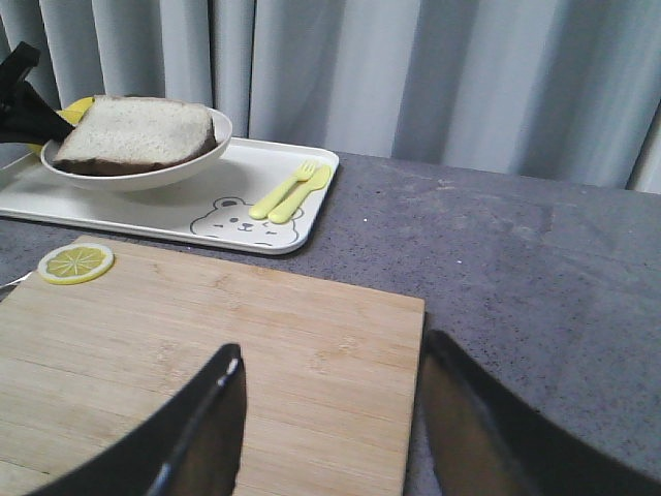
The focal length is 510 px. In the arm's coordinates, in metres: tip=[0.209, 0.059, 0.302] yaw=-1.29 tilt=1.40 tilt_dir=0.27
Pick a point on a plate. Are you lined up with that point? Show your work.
Plate: at (172, 175)
Where the gripper would land, going straight down: below the image
Error right in the image: about -0.160 m
Error up in the image: about 0.400 m
Image right, in the arm's axes = (cos(yaw), sin(yaw)) = (cos(-1.29), sin(-1.29)) = (0.277, -0.961)
Image up, in the arm's axes = (-sin(yaw), cos(yaw)) = (0.961, 0.277)
Move = error right * image right + error up * image up = -0.160 * (0.277, -0.961) + 0.400 * (0.961, 0.277) = (0.340, 0.265) m
Goal = tip + move = (0.209, 0.059) + (0.340, 0.265) = (0.549, 0.324) m
Length of the move = sqrt(0.340^2 + 0.265^2) = 0.431 m
Lined up (within 0.02 m)? 0.431 >= 0.02, so no
